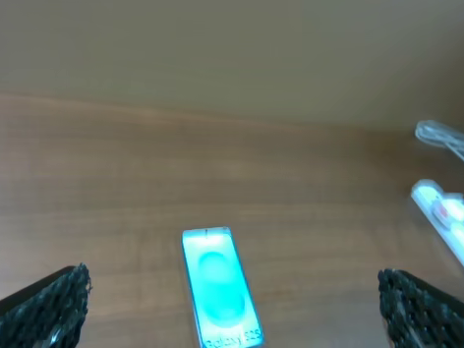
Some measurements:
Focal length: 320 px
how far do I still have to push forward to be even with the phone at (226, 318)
Still 17 centimetres.
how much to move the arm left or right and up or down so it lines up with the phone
It needs 1 centimetre left and 23 centimetres down.
